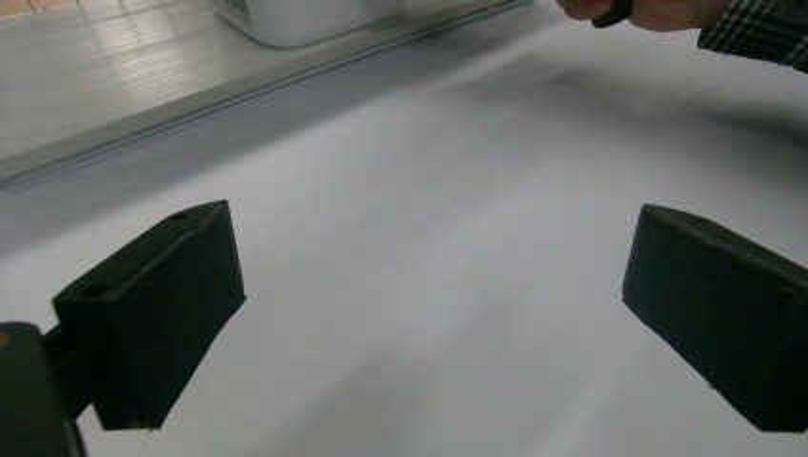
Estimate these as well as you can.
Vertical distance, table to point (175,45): 1.6 centimetres.
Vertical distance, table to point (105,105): 1.6 centimetres.
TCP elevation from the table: 5.5 centimetres.
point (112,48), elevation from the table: 1.5 centimetres.
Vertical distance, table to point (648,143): 0.0 centimetres.
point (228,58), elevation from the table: 1.6 centimetres.
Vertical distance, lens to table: 14.1 centimetres.
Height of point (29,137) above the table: 1.5 centimetres.
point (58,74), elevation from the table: 1.5 centimetres.
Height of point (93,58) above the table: 1.5 centimetres.
